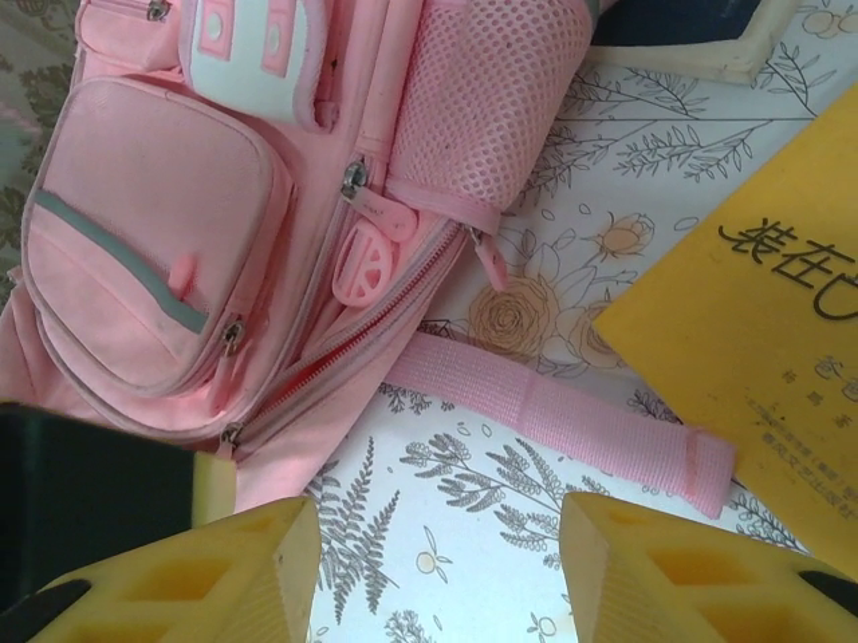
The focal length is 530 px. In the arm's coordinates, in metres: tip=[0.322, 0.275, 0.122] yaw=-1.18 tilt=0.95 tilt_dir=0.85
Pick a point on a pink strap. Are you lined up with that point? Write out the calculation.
Pink strap: at (668, 456)
Going straight down, the gripper lands at: (602, 520)
Gap right in the image ≈ 0.025 m
Gap up in the image ≈ 0.020 m
Image right, in the arm's axes = (cos(yaw), sin(yaw)) = (cos(-1.18), sin(-1.18)) = (0.381, -0.925)
Image up, in the arm's axes = (-sin(yaw), cos(yaw)) = (0.925, 0.381)
Move = gap right × image right + gap up × image up = 0.025 × (0.381, -0.925) + 0.020 × (0.925, 0.381) = (0.028, -0.016) m
Goal = tip + move = (0.322, 0.275) + (0.028, -0.016) = (0.350, 0.259) m
Distance to move = √(0.028² + (-0.016)²) = 0.032 m
Lined up (within 0.02 m)? 0.032 ≥ 0.02, so no
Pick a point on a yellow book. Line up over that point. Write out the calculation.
Yellow book: at (740, 324)
Going straight down, the gripper lands at: (602, 520)
Gap right in the image ≈ 0.054 m
Gap up in the image ≈ 0.056 m
Image right, in the arm's axes = (cos(yaw), sin(yaw)) = (cos(-1.18), sin(-1.18)) = (0.381, -0.925)
Image up, in the arm's axes = (-sin(yaw), cos(yaw)) = (0.925, 0.381)
Move = gap right × image right + gap up × image up = 0.054 × (0.381, -0.925) + 0.056 × (0.925, 0.381) = (0.072, -0.029) m
Goal = tip + move = (0.322, 0.275) + (0.072, -0.029) = (0.394, 0.246) m
Distance to move = √(0.072² + (-0.029)²) = 0.078 m
Already lined up (within 0.02 m)? 0.078 ≥ 0.02, so no
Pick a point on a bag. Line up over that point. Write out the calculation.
Bag: at (270, 174)
Going straight down, the gripper lands at: (602, 520)
Gap right in the image ≈ -0.108 m
Gap up in the image ≈ 0.146 m
Image right, in the arm's axes = (cos(yaw), sin(yaw)) = (cos(-1.18), sin(-1.18)) = (0.381, -0.925)
Image up, in the arm's axes = (-sin(yaw), cos(yaw)) = (0.925, 0.381)
Move = gap right × image right + gap up × image up = -0.108 × (0.381, -0.925) + 0.146 × (0.925, 0.381) = (0.094, 0.156) m
Goal = tip + move = (0.322, 0.275) + (0.094, 0.156) = (0.416, 0.431) m
Distance to move = √(0.094² + 0.156²) = 0.182 m
Already lined up (within 0.02 m)? 0.182 ≥ 0.02, so no
